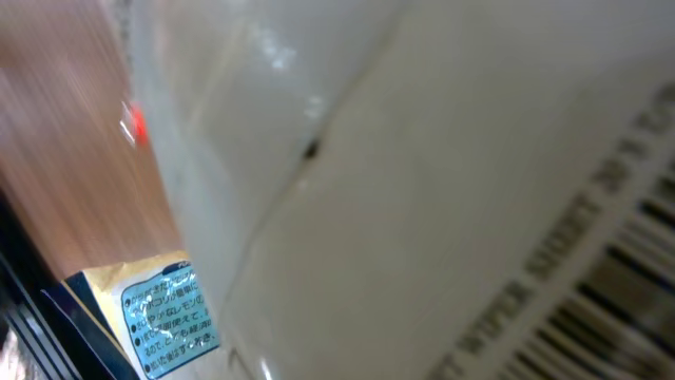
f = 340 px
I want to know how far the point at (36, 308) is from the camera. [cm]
31.4 centimetres.
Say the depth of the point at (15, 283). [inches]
12.2 inches.
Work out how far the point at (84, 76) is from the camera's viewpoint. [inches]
9.5 inches.
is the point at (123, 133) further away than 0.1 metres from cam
Yes.
